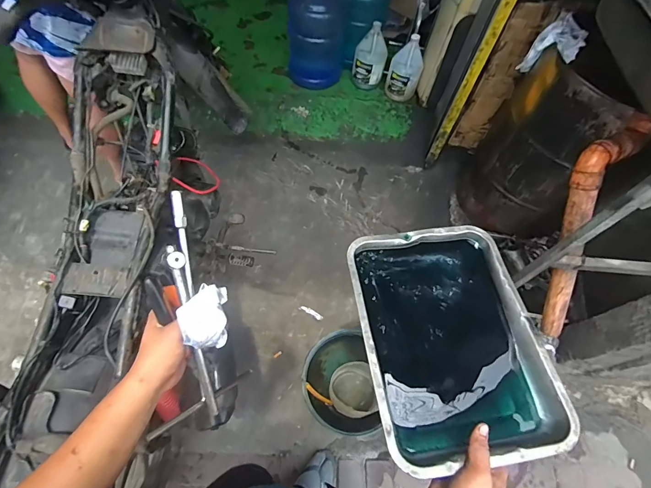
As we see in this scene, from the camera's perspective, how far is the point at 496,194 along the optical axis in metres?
1.452

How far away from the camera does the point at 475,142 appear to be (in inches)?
66.00

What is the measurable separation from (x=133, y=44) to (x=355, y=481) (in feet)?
4.906

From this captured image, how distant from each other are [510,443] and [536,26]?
52.42 inches

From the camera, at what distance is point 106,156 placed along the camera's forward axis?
1.419m

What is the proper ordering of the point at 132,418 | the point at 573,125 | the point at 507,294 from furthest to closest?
the point at 573,125 > the point at 507,294 > the point at 132,418

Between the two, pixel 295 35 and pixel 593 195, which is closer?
pixel 593 195

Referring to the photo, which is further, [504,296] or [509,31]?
[509,31]

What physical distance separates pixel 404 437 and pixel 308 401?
2.228 ft

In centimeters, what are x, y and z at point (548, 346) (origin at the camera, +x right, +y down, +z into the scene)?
(81.0, 37.5, 132.3)

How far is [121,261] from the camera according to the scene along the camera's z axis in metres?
0.774

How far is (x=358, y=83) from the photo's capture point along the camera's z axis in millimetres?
1834

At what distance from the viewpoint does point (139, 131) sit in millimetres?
926

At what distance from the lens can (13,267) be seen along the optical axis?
1.492 m

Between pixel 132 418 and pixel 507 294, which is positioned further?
pixel 507 294

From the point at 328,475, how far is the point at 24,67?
1808mm

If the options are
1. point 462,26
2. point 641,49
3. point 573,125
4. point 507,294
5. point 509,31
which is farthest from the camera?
point 462,26

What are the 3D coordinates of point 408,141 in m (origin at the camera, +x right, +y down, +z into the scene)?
(0.400, -0.500, 1.767)

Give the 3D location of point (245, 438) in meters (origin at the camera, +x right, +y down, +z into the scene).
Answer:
(-0.302, 0.731, 1.331)

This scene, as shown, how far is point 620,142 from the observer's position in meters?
0.856

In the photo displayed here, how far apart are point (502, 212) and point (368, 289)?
1.104 m

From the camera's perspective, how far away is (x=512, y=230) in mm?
1482

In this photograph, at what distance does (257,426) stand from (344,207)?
96.5 centimetres
